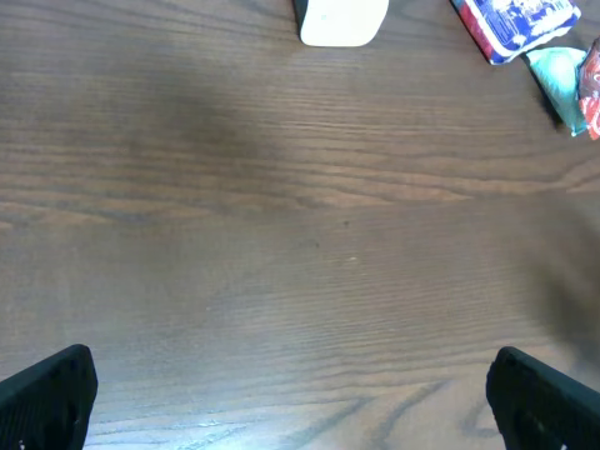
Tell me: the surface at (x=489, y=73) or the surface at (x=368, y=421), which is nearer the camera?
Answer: the surface at (x=368, y=421)
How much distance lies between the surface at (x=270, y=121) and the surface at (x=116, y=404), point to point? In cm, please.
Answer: 28.6 centimeters
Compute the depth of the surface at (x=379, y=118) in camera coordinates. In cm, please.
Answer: 45.0 centimeters
